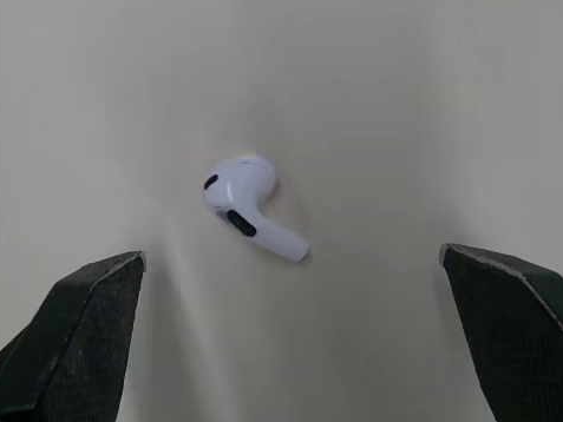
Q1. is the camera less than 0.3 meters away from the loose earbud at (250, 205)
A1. yep

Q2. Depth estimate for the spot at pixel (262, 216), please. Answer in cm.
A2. 11.7

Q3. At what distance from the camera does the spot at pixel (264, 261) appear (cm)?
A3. 12.4

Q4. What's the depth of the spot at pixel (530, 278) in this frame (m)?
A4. 0.074

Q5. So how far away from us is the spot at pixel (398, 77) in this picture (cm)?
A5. 12.4

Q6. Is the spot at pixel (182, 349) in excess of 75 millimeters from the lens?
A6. yep

